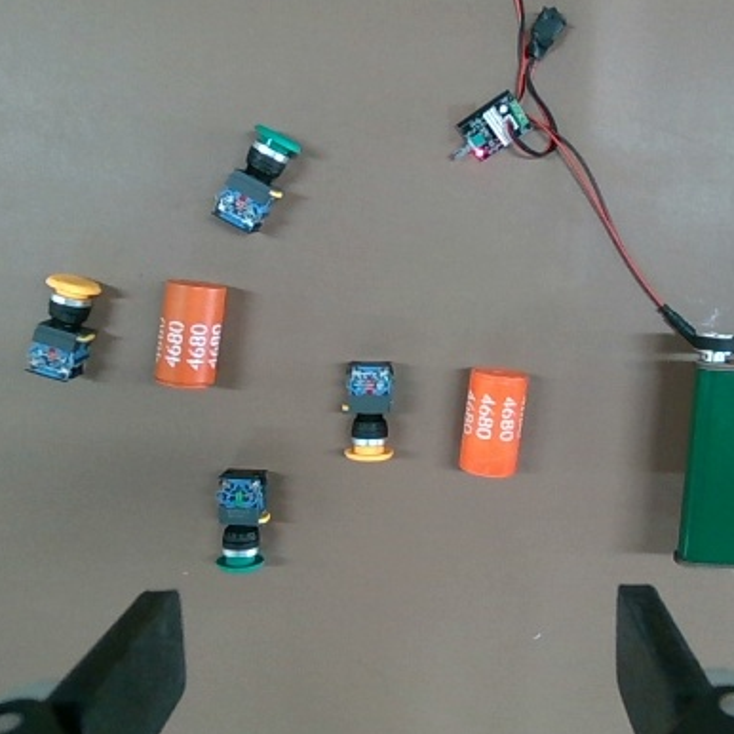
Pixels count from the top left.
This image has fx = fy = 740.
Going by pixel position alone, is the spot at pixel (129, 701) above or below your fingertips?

below

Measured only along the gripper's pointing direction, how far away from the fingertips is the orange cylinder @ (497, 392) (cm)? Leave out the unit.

40.3

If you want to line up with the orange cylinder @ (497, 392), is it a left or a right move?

right

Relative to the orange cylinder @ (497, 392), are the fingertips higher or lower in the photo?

lower

